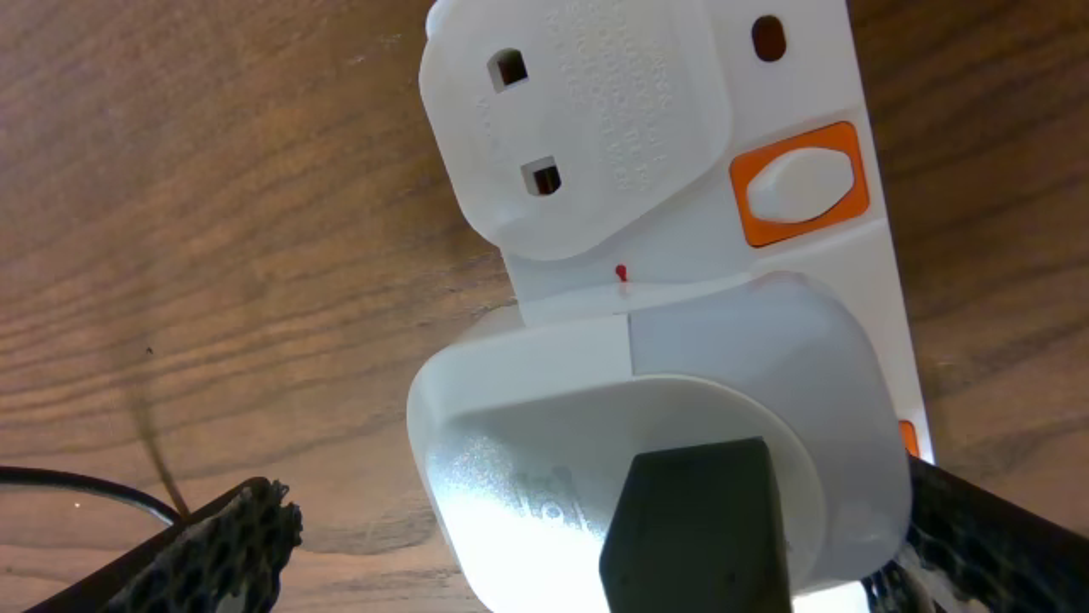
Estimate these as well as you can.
Q1. If you trim the photo inward from its left edge, which gets cut off first, the white plug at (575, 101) or the orange switch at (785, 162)?
A. the white plug
B. the orange switch
A1. A

Q2. If you stood facing the lens, would the white plug be on your right compared to the orange switch?
A. no
B. yes
A2. B

